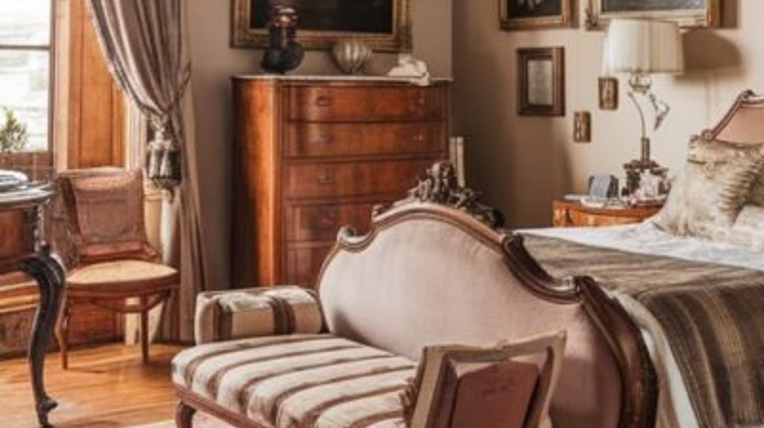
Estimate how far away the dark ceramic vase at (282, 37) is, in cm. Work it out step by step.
Edges: (292, 7), (276, 76)
True size ≈ 38.2 cm
Apparent size = sqrt((292 - 276)^2 + (76 - 7)^2) = 71 px
Focal length ≈ 1260 px
Depth = focal length * true size / apparent size = 1260 * 38.2 / 71 = 677.9 cm
